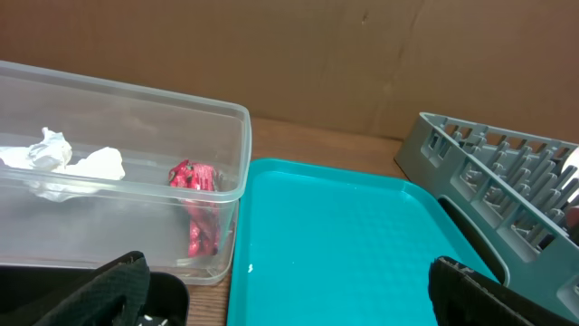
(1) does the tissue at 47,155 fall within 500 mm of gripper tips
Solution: yes
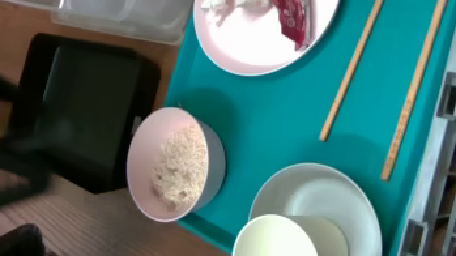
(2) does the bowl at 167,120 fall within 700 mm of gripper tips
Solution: yes
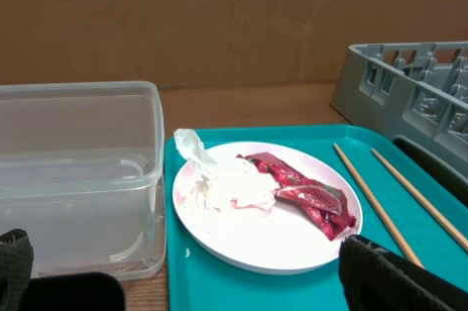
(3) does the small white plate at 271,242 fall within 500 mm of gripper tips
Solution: yes
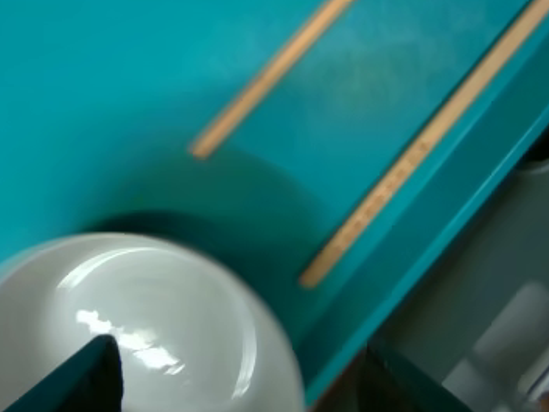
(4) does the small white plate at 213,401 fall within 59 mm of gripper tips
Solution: no
